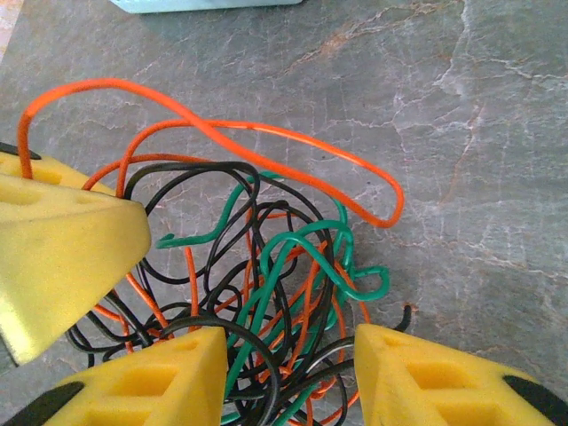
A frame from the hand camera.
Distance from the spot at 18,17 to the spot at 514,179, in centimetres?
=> 65.5 centimetres
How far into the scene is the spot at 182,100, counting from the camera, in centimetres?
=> 23.9 centimetres
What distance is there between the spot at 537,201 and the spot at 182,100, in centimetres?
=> 21.2 centimetres
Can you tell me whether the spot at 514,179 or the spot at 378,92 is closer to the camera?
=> The spot at 514,179
